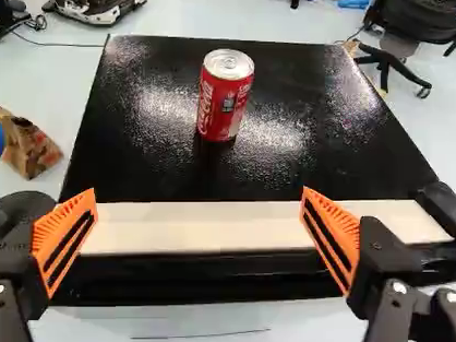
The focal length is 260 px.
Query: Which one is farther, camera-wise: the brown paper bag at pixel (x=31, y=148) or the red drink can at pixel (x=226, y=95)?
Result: The more distant is the brown paper bag.
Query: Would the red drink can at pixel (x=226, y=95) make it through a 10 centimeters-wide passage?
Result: Yep.
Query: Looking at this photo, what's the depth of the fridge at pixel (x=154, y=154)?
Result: It's about 32.6 centimeters away.
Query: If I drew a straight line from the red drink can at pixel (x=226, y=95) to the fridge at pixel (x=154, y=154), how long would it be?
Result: I'd say 11.7 centimeters.
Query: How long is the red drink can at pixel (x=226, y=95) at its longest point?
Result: Roughly 11.5 centimeters.
